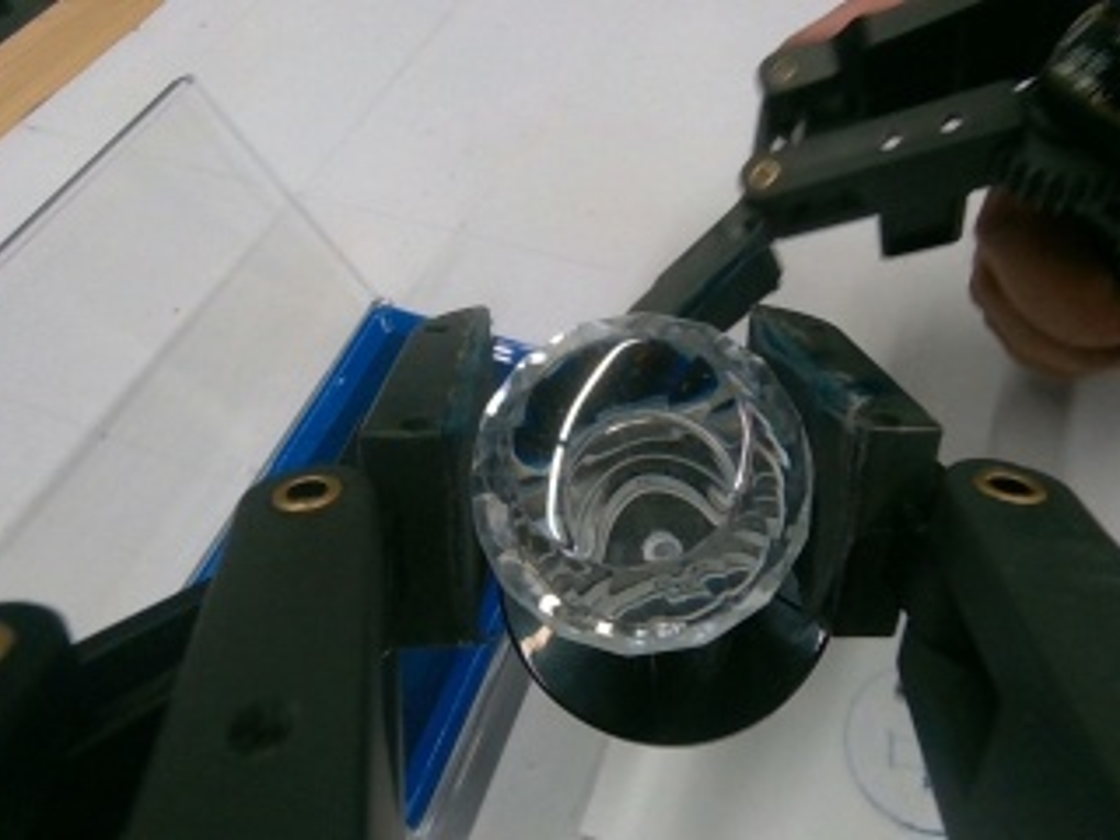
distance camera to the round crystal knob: 9 cm
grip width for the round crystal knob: 4 cm
